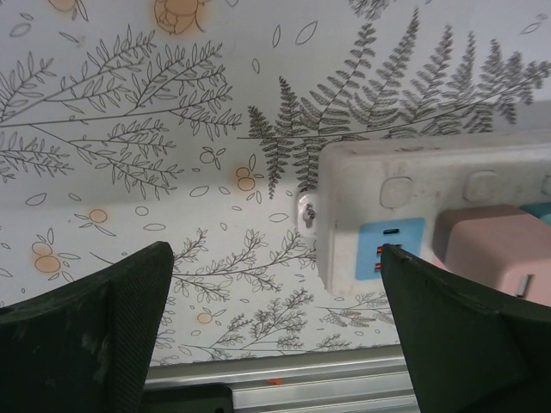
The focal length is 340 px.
Measured horizontally, which is nearer the left border of the photo: the white power strip at x=385, y=189 or the pink plug at x=496, y=247?
=> the white power strip
If I poke the pink plug at x=496, y=247 on its left side, will it slide toward the centre of the photo?
=> no
To push the white power strip at x=385, y=189 off the nearer of the photo's left and right edges, which side of it do I poke, left or right?
=> left
